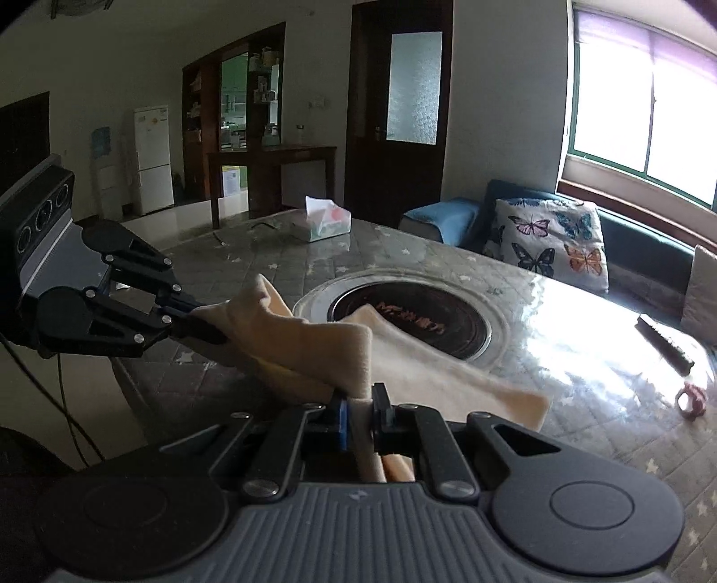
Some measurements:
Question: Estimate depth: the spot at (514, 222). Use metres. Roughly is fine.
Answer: 1.5 metres

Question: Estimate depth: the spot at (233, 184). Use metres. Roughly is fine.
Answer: 4.3 metres

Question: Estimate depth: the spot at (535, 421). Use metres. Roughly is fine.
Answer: 0.3 metres

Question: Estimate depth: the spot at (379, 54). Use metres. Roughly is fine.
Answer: 2.1 metres

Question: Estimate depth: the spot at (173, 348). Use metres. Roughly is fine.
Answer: 0.4 metres

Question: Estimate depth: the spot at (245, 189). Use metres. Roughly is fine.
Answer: 4.3 metres

